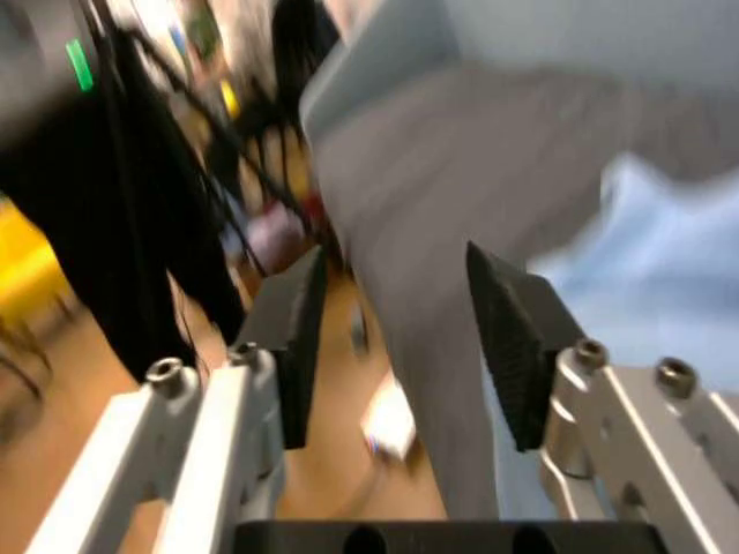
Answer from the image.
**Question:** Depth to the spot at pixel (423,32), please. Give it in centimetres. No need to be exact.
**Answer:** Somewhere near 129 centimetres.

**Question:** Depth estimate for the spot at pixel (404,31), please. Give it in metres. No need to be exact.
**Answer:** I'd estimate 1.30 metres.

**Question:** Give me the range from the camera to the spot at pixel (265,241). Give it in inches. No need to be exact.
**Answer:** That's 59 inches.

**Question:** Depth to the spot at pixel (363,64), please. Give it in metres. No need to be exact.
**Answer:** Maybe 1.34 metres.

